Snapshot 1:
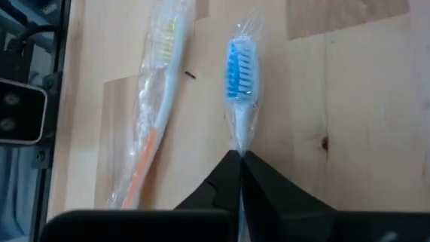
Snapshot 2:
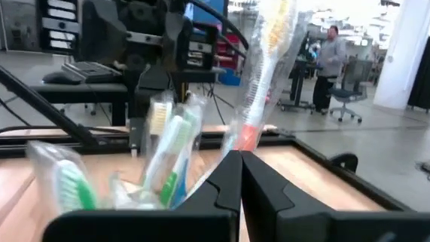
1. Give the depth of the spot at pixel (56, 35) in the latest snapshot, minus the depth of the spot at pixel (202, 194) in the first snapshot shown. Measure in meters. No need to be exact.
0.17 meters.
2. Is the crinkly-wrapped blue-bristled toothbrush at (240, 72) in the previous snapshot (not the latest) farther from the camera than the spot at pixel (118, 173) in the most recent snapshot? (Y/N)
N.
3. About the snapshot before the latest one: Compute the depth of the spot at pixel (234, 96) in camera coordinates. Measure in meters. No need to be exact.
About 0.11 meters.
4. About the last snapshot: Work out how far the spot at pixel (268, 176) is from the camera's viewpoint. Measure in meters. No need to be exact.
About 0.08 meters.
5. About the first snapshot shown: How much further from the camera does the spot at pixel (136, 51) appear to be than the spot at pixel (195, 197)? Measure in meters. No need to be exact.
About 0.10 meters.
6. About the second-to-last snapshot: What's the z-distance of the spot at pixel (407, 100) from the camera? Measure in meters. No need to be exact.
About 0.09 meters.
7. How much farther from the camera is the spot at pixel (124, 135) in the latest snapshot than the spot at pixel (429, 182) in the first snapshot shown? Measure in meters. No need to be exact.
0.50 meters.
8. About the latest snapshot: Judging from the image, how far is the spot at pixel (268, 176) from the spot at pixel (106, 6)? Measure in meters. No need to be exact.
About 0.23 meters.
